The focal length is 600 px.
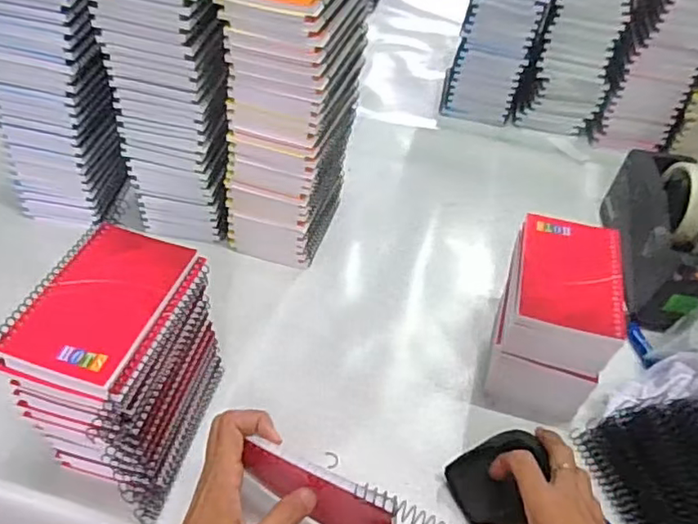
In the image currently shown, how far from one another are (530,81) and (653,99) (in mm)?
157

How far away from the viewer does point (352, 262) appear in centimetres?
66.3

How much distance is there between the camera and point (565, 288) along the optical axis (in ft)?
1.674

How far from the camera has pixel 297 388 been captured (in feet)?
1.794

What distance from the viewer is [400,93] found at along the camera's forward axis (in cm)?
89.6

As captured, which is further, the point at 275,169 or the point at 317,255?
the point at 317,255

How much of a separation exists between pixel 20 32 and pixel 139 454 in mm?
380

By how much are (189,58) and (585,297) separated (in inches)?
15.03

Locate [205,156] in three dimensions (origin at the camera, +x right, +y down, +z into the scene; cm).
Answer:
(-14.1, -10.3, 58.5)

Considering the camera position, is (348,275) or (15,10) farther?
(348,275)

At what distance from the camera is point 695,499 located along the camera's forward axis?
475 millimetres

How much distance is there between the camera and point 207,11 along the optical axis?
0.487m

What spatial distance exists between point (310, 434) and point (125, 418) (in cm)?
17.9

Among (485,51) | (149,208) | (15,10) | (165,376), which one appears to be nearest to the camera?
(165,376)

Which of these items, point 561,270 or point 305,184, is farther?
point 305,184

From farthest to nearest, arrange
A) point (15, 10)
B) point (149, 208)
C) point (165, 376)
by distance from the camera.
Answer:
point (149, 208) → point (15, 10) → point (165, 376)

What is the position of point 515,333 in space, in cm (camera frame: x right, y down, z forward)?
(13.2, 5.8, 48.8)

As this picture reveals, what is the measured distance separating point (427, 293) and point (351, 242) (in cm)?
10.4

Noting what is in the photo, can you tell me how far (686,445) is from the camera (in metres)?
0.503

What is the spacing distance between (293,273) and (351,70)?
214 mm

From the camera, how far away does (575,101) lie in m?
0.837

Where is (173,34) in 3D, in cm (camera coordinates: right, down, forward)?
(-14.4, -18.5, 49.0)

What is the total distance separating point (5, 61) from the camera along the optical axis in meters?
0.534
